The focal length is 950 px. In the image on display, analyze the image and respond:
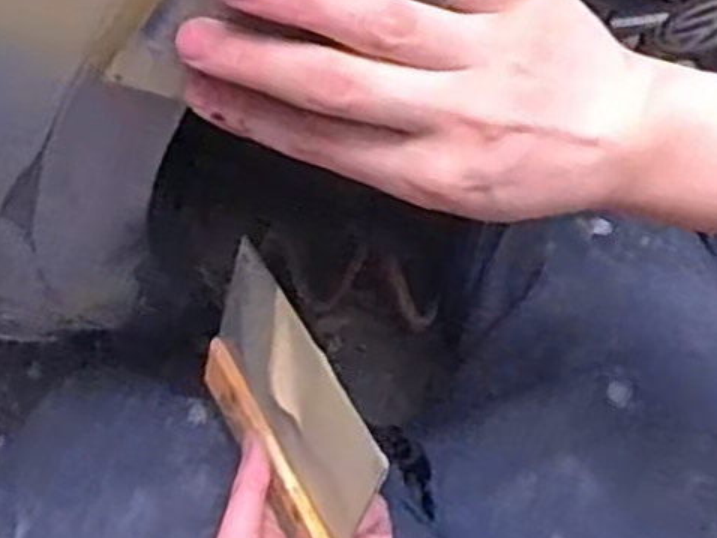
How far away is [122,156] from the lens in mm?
396

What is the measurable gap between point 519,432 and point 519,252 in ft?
0.364

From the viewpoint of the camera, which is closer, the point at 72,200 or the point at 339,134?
the point at 339,134

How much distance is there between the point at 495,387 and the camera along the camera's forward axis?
0.562 m

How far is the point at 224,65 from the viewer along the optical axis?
0.958 feet

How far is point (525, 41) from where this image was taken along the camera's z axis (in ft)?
0.966

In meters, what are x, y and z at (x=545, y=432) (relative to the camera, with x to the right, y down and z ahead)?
(0.103, 0.090, 0.546)

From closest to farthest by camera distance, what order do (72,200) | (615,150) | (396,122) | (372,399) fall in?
(396,122)
(615,150)
(72,200)
(372,399)

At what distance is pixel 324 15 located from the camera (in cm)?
27.1

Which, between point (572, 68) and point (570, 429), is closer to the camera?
point (572, 68)

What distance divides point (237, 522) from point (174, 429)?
5.16 inches

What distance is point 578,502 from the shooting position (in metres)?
0.529

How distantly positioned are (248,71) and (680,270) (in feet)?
1.219

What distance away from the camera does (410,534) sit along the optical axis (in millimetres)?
538

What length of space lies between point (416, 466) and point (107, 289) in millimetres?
204

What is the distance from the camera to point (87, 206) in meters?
0.426

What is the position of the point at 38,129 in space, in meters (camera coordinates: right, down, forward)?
(-0.122, -0.053, 0.350)

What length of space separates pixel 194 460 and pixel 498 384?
0.632ft

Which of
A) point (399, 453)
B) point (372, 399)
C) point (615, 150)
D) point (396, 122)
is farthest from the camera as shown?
point (372, 399)

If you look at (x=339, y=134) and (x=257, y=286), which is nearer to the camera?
(x=339, y=134)

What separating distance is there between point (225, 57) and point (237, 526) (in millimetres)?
283

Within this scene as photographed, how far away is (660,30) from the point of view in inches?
24.49

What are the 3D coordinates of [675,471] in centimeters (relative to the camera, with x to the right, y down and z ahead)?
(16.7, 10.6, 52.7)
